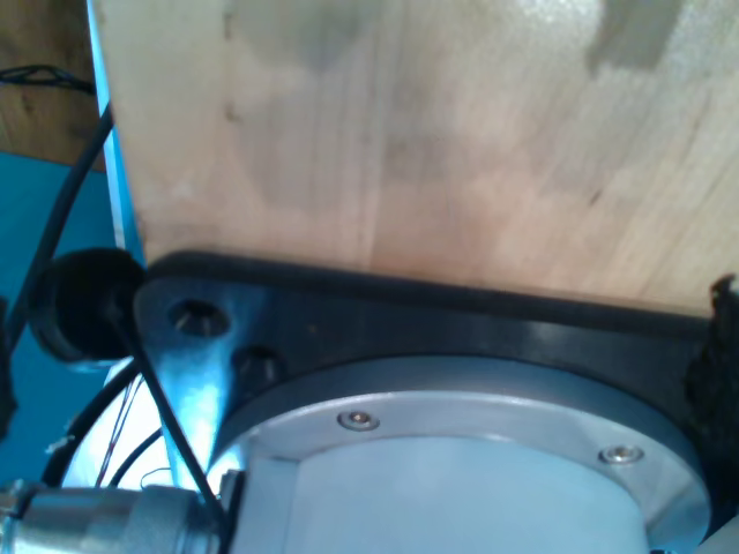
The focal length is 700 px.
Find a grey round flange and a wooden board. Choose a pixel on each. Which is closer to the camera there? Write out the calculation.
Grey round flange: pixel (568, 416), depth ≈ 13.5 cm
Wooden board: pixel (543, 147), depth ≈ 11.0 cm
Comparison: 11.0 < 13.5
Answer: wooden board
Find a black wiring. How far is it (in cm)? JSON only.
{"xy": [39, 74], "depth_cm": 105.4}
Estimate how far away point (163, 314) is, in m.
0.140
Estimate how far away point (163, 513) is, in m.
0.150
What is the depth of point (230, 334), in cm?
14.3
